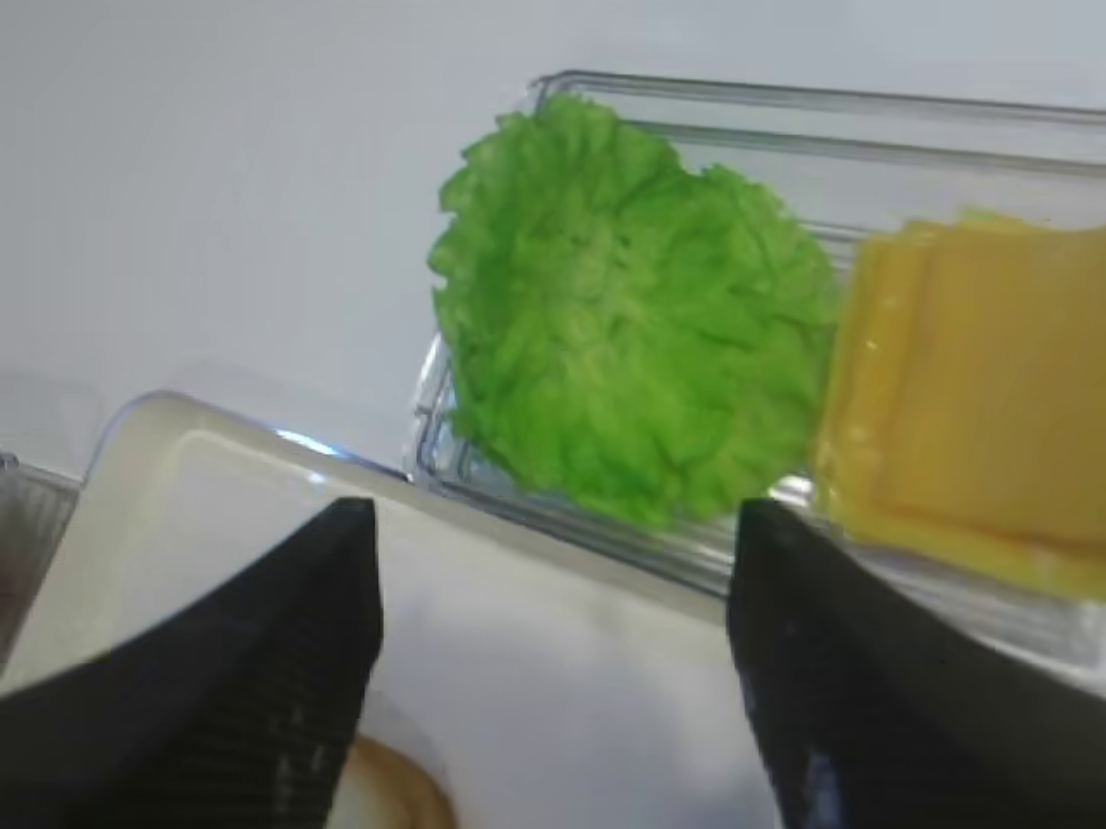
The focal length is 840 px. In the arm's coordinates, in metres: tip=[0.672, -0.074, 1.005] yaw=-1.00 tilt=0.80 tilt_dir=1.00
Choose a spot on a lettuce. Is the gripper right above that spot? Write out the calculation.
Lettuce: at (635, 306)
Going straight down, the gripper lands at: (759, 626)
Gap right in the image ≈ -0.023 m
Gap up in the image ≈ 0.094 m
Image right, in the arm's axes = (cos(yaw), sin(yaw)) = (cos(-1.00), sin(-1.00)) = (0.540, -0.841)
Image up, in the arm's axes = (-sin(yaw), cos(yaw)) = (0.841, 0.540)
Move = gap right × image right + gap up × image up = -0.023 × (0.540, -0.841) + 0.094 × (0.841, 0.540) = (0.067, 0.070) m
Target = tip + move = (0.672, -0.074) + (0.067, 0.070) = (0.739, -0.004) m
Distance to move = √(0.067² + 0.070²) = 0.097 m
Lined up (within 0.02 m)? 0.097 ≥ 0.02, so no
